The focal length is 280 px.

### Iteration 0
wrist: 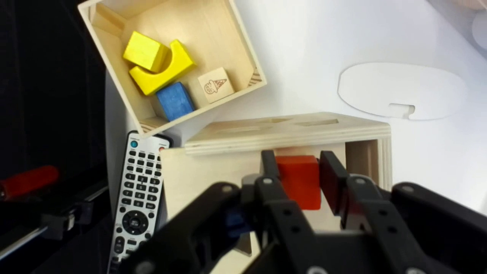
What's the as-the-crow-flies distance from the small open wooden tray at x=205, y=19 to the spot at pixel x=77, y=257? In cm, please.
Approximately 122.1 centimetres
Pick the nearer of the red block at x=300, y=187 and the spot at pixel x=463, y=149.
The red block at x=300, y=187
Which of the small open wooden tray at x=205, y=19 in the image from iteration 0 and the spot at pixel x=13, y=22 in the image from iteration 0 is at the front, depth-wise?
The small open wooden tray at x=205, y=19 in the image from iteration 0

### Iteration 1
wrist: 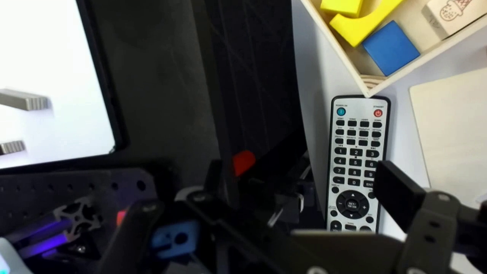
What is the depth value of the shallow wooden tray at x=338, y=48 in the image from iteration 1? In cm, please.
Approximately 21.4 centimetres
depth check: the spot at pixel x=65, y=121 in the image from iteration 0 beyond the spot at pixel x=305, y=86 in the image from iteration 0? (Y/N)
Y
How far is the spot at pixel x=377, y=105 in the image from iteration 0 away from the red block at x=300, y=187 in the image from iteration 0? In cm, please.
Approximately 20.7 centimetres
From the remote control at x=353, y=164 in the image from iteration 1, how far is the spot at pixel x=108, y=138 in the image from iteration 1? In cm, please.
Approximately 21.1 centimetres
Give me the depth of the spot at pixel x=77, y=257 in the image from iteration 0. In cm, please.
Approximately 113.7 centimetres
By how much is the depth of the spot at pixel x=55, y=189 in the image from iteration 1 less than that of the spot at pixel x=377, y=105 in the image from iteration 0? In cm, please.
9.8 centimetres
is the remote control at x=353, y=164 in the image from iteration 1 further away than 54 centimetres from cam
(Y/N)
N
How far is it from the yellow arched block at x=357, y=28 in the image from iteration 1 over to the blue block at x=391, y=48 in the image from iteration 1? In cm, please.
Approximately 3.4 centimetres
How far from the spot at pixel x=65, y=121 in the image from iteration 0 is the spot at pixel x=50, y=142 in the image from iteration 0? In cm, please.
Approximately 10.9 centimetres
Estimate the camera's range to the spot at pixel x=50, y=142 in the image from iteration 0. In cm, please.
Approximately 111.8 centimetres
